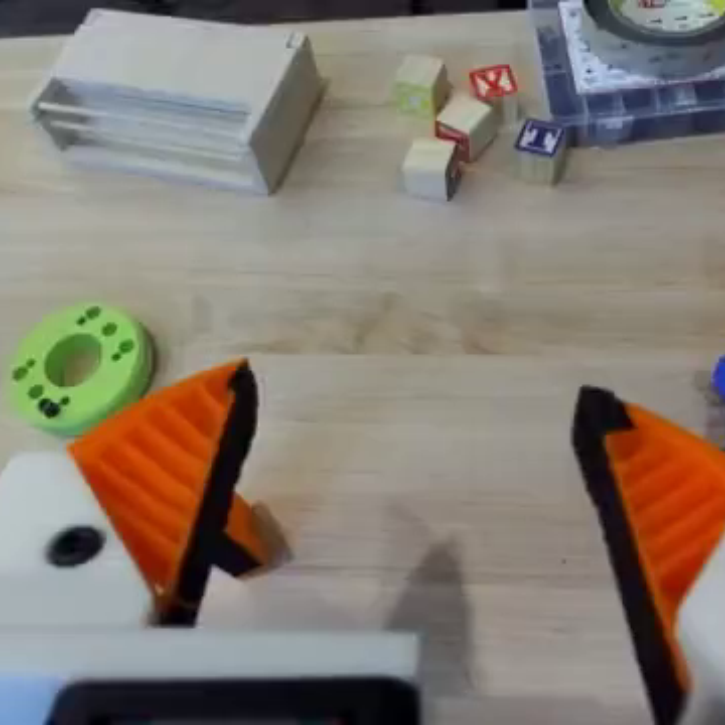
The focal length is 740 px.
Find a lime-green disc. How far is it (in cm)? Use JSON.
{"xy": [85, 355], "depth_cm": 47.9}
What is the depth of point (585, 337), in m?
0.45
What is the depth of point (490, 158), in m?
0.53
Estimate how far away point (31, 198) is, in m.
0.56
